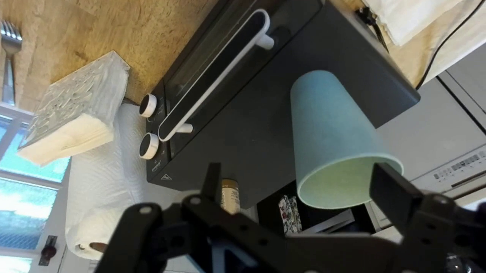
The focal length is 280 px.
1. The cup located at [334, 132] — real length (millimetres)? Just the number.
128
2. Across, is the cup located at [334, 132] bigger than 52 mm?
Yep.
3. How far back from the lens is the cup located at [334, 132] (millimetres)? Just the number.
232
